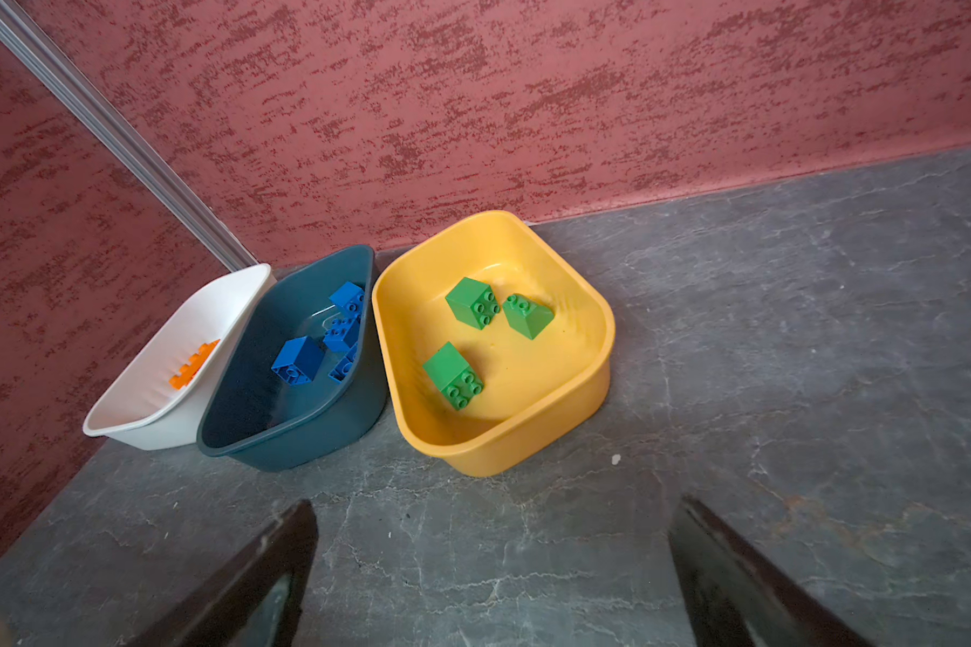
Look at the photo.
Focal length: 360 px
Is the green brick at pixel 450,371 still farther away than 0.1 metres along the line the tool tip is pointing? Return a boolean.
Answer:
true
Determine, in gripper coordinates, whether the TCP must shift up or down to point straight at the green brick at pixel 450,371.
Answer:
down
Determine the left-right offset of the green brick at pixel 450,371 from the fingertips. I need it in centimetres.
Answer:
left by 2.9 centimetres
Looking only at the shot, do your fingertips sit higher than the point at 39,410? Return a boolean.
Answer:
false
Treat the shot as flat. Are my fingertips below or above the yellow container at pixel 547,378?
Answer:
below
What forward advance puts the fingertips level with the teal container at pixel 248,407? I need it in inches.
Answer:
9.2 inches
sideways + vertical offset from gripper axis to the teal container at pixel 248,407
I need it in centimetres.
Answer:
left by 24.3 centimetres, down by 16.2 centimetres
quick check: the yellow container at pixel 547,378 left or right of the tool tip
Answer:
right
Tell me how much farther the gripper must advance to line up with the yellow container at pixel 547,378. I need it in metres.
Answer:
0.186 metres
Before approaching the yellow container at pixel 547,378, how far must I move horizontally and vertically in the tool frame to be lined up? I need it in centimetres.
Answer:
right by 5.1 centimetres, down by 9.4 centimetres
